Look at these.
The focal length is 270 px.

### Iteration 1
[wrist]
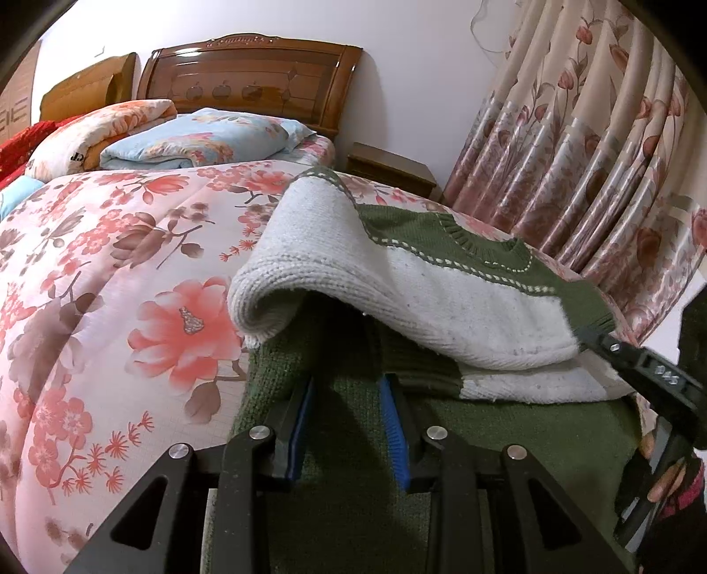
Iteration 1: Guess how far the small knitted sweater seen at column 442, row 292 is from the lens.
It's 0.180 m away.
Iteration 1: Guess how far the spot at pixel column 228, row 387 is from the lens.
About 0.123 m from the camera.

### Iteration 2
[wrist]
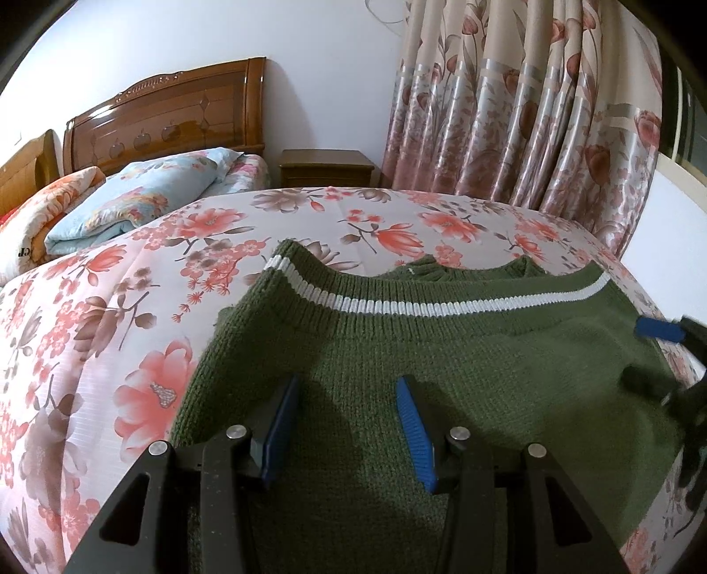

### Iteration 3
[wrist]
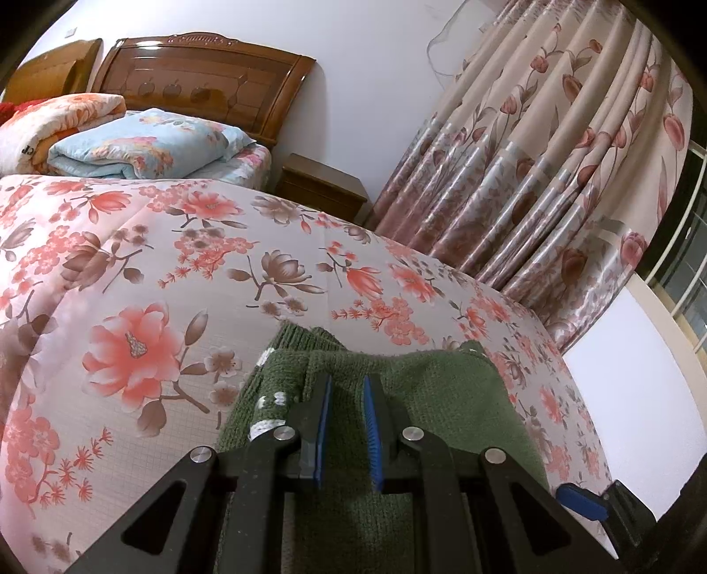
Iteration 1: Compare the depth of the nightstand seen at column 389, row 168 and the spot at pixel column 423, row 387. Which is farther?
The nightstand seen at column 389, row 168 is further away.
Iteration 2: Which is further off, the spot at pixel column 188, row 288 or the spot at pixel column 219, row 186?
The spot at pixel column 219, row 186 is more distant.
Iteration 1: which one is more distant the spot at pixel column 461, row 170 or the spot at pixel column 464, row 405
The spot at pixel column 461, row 170 is further away.
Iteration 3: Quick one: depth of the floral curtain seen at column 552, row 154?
About 0.484 m.
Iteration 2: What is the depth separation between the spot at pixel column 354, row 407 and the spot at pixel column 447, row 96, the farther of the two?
The spot at pixel column 447, row 96 is farther by 0.607 m.
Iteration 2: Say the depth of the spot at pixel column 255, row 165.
It's 1.093 m away.
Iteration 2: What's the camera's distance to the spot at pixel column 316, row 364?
The depth is 0.130 m.
